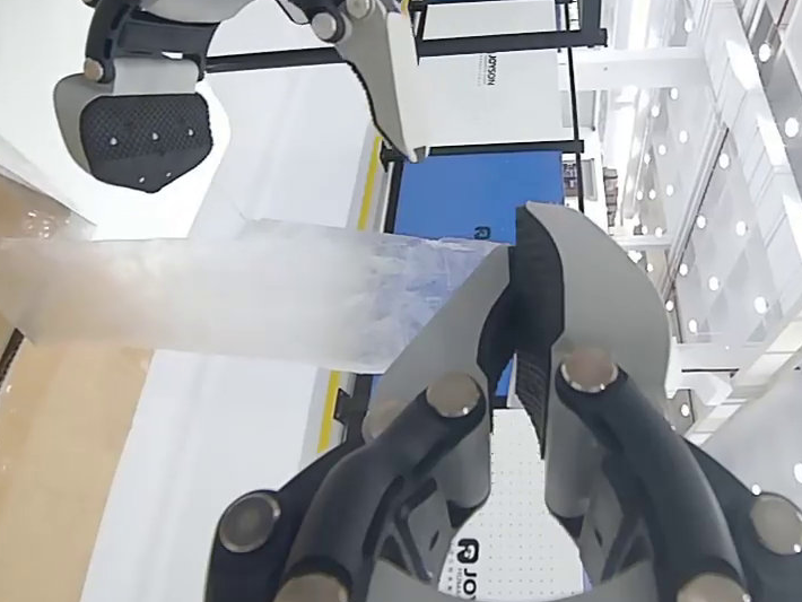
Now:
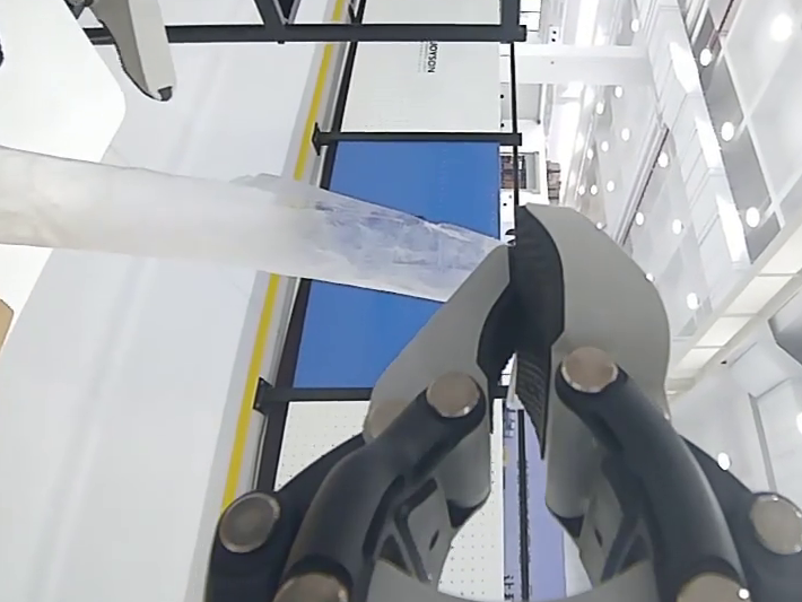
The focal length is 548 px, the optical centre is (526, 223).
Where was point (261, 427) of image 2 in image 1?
[341, 435]
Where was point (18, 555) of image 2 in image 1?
[126, 560]
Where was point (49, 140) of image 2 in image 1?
hidden
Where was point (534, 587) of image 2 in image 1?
hidden
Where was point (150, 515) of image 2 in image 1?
hidden
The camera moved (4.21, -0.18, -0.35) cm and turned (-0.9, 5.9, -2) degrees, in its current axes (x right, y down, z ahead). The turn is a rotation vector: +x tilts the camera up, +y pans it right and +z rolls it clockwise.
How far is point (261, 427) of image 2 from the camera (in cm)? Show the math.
Match in image 1: (341, 435)
Lens distortion: small
Without the rotation = (341, 435) rotated by (0.9, -5.9, 2) degrees = (269, 426)
Shift in x = 269 − 261 = 8 px, too small to triangulate
Depth by eye ≈ 231.3 cm
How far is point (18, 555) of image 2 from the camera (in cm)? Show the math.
Match in image 1: (126, 560)
Lens distortion: too large to triangulate
Depth by eye ≈ 117.7 cm
